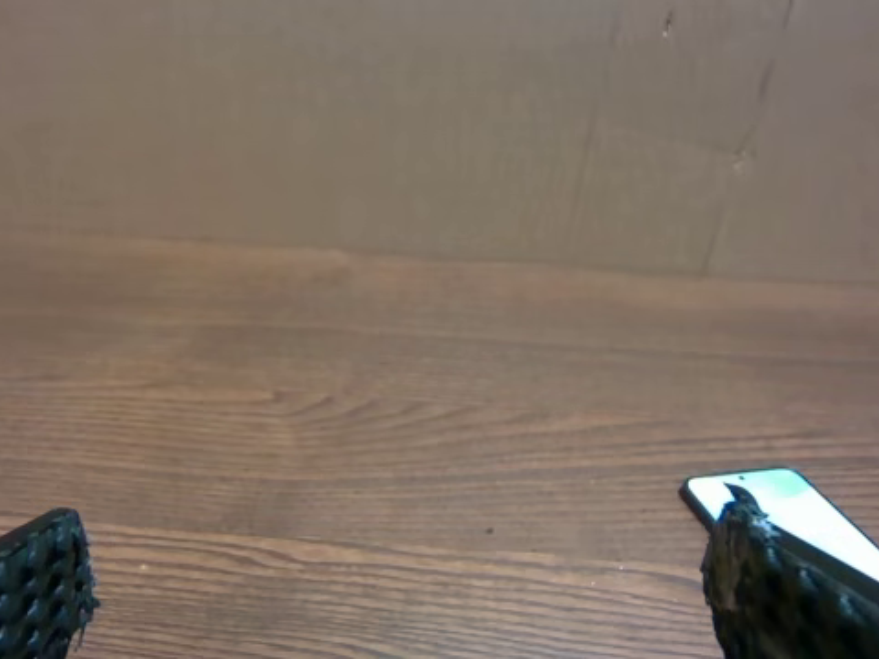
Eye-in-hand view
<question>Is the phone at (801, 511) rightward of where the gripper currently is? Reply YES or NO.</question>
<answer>YES</answer>
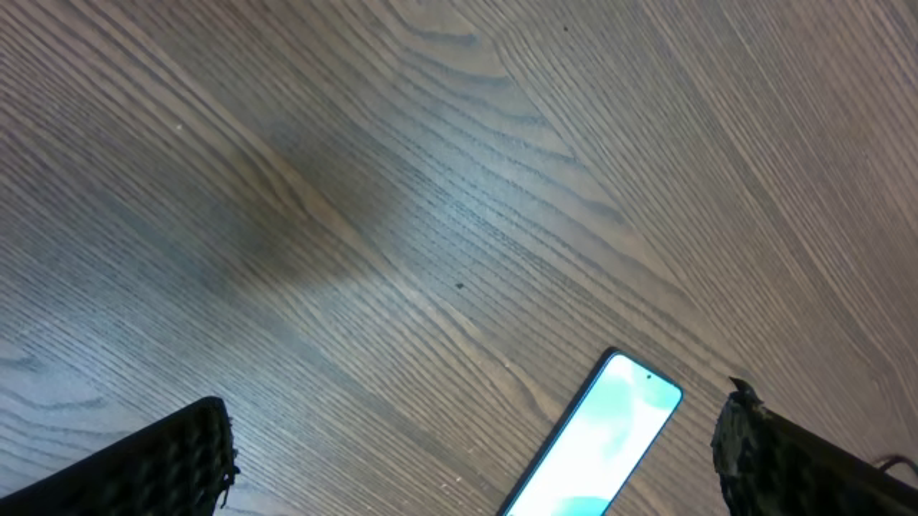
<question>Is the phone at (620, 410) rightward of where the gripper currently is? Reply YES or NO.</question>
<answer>YES</answer>
